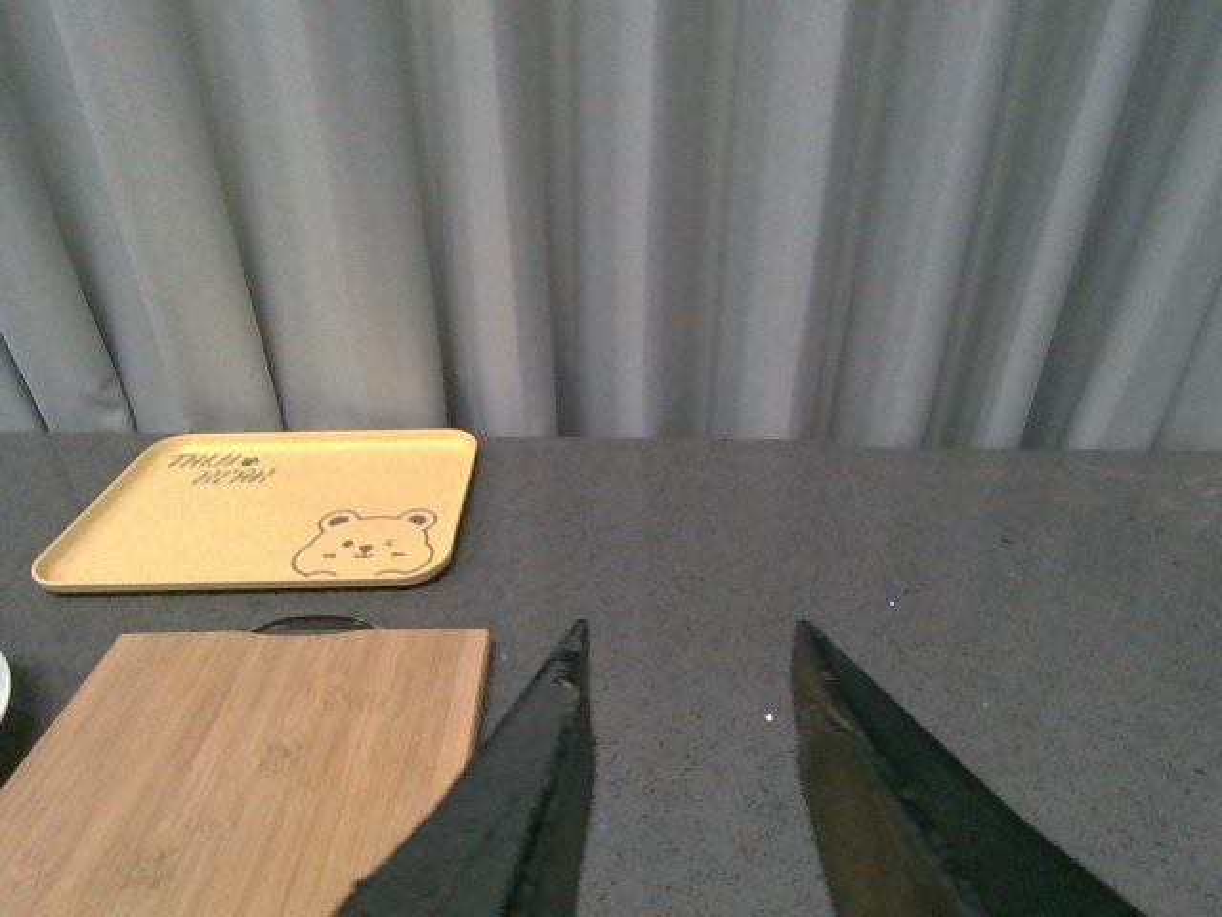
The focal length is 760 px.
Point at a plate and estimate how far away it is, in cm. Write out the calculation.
Location: (337, 507)
Opposite edges: (81, 514), (463, 506)
Span in the image = sqrt((463 - 81)^2 + (514 - 506)^2) = 382 px
Real span ≈ 31.3 cm
Distance = focal length * real span / span in the image = 760 * 31.3 / 382 = 62.3 cm
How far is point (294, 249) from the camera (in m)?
0.674
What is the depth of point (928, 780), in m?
0.069
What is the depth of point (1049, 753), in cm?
42.2
